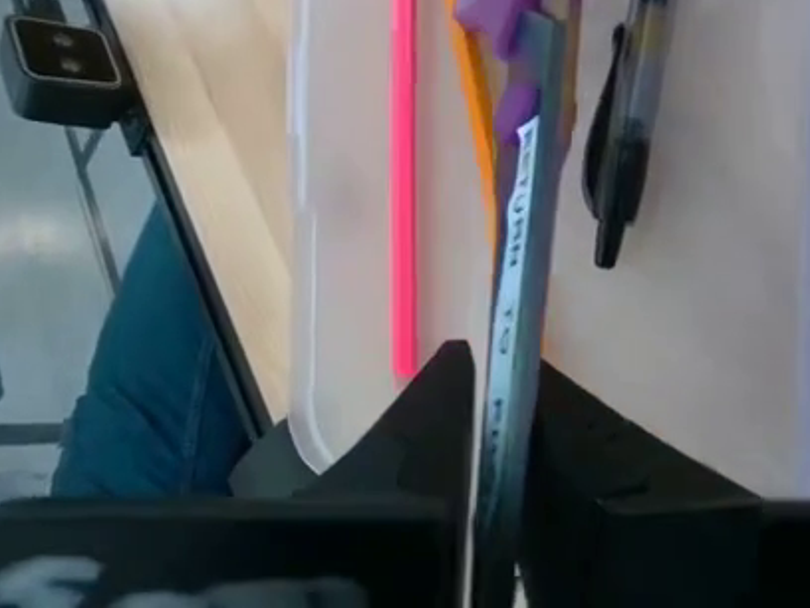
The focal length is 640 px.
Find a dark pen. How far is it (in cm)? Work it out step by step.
Position in the image: (640, 72)
Opposite edges: (608, 74), (659, 83)
Size in pixels = √((659 - 608)² + (83 - 74)²) = 52 px
Physical size ≈ 1.2 cm
Distance from the camera = focal length · physical size / size in pixels = 640 · 1.2 / 52 = 14.8 cm
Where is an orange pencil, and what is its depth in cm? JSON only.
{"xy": [477, 108], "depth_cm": 17.9}
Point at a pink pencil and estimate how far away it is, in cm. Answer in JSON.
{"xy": [404, 130], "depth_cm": 19.5}
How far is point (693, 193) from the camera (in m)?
0.14
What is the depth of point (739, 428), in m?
0.14
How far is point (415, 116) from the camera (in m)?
0.20
